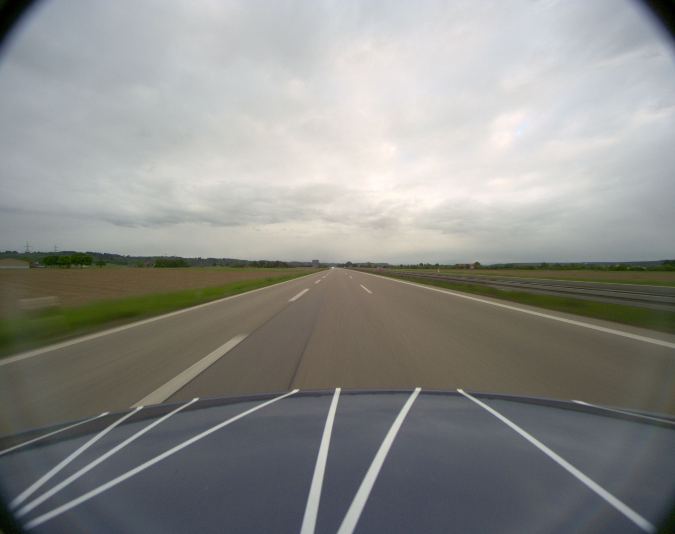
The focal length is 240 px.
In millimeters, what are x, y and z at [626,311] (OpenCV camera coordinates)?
(7237, 1057, 5952)

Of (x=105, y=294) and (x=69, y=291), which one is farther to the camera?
(x=69, y=291)

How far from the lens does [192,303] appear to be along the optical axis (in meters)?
10.7

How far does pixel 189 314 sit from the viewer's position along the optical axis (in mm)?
9132

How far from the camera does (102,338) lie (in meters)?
6.01

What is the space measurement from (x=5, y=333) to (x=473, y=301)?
1418 cm

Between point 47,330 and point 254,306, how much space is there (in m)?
5.84

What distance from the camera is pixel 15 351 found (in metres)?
4.89

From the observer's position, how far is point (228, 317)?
8.13 m

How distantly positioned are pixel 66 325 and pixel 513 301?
1465cm

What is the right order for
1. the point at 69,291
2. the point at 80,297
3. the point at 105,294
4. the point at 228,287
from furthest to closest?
the point at 69,291
the point at 105,294
the point at 80,297
the point at 228,287

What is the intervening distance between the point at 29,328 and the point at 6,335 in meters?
0.32

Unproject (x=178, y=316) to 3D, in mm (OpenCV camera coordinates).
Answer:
(-5864, 1720, 8665)

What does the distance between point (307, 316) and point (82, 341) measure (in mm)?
5661

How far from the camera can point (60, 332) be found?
6177mm

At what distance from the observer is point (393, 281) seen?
2329 cm

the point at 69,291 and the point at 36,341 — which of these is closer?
the point at 36,341

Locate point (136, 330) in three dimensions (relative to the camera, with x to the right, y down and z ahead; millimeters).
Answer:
(-5873, 1752, 6867)

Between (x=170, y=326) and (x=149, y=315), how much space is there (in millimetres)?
1814

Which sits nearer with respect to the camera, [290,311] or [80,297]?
[290,311]

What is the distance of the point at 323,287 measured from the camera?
18.9 meters

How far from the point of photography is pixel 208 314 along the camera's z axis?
354 inches

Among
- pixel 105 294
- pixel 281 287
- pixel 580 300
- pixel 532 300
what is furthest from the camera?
pixel 105 294
